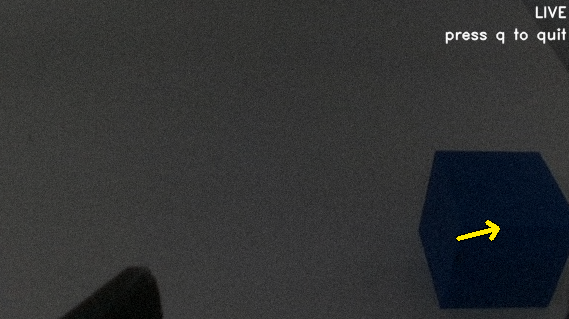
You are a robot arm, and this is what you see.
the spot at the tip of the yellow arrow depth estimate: 272 mm
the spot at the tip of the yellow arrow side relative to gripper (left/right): right
